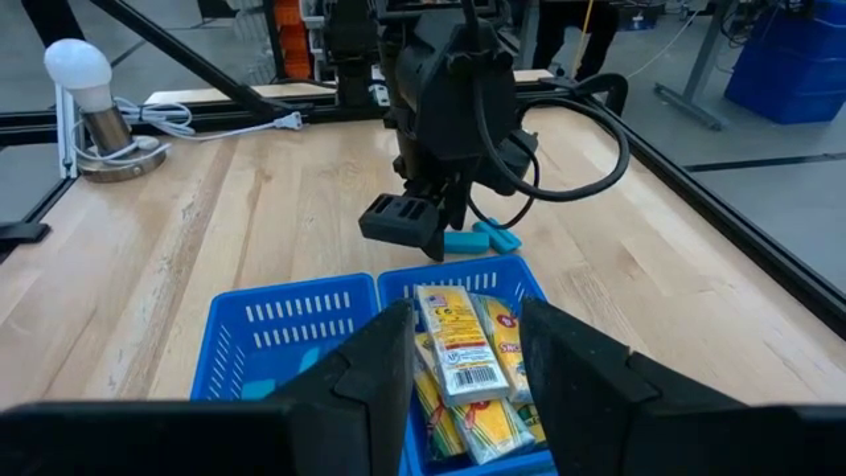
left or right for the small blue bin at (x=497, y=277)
right
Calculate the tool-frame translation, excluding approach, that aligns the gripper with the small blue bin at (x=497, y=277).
right: 0.047 m, then down: 0.090 m
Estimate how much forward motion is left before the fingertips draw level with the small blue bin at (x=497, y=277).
about 0.210 m
